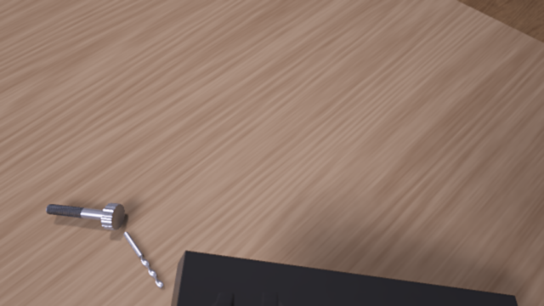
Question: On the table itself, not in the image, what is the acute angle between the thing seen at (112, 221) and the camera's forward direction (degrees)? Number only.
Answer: 78

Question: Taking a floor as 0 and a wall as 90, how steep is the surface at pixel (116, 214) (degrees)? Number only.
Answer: 89

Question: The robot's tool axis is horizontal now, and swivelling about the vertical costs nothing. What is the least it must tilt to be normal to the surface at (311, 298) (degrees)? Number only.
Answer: 67

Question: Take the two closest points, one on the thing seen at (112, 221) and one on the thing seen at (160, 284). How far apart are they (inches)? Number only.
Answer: 0.3

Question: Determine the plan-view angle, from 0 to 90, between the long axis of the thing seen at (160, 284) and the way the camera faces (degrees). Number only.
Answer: 36

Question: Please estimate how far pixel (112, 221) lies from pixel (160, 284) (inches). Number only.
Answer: 2.8

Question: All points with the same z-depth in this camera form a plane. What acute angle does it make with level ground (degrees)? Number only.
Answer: 32

